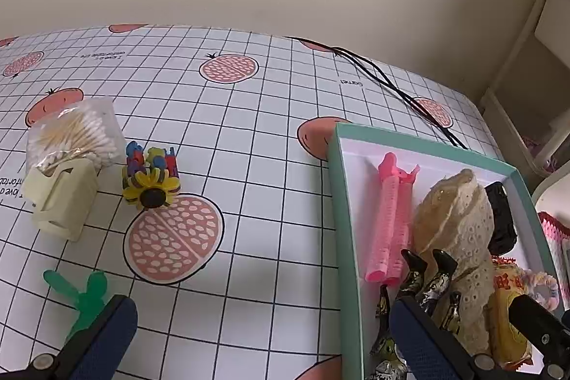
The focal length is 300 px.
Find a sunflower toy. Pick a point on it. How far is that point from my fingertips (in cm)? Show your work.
Where the fingertips would meet: at (260, 291), depth ≈ 13.1 cm
Sunflower toy: at (151, 178), depth ≈ 17.5 cm
Forward = object depth − fingertip depth = 17.5 − 13.1 = 4.4 cm
Right of the fingertips ≈ -6.7 cm
Down from the fingertips ≈ -5.6 cm
Straight-line distance = √(forward² + right² + down²) = √(4.4² + (-6.7)² + (-5.6)²) = 9.8 cm
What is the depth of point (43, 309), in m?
0.149
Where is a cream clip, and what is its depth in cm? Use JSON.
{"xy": [63, 195], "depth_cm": 16.3}
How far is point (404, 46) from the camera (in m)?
0.408
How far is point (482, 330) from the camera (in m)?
0.150
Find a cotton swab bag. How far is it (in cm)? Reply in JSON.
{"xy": [73, 141], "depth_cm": 19.2}
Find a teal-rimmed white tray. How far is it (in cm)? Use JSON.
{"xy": [344, 268], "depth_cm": 17.9}
